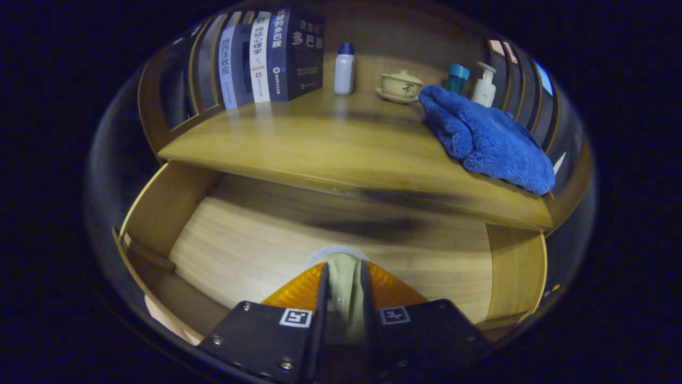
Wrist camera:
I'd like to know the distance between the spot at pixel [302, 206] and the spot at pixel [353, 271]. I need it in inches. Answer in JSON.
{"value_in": 5.3}
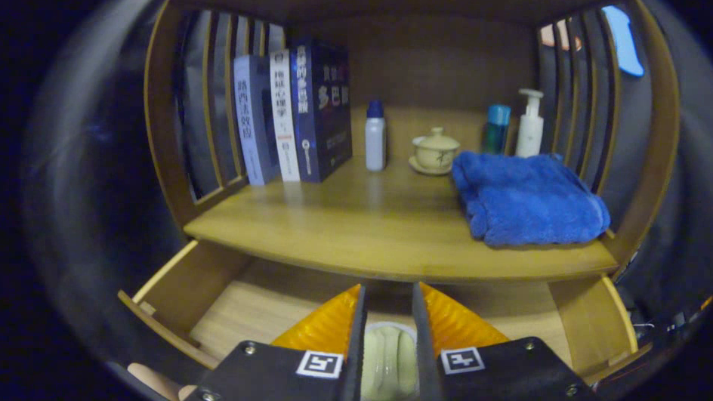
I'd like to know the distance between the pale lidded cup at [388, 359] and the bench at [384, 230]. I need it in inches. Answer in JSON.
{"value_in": 6.3}
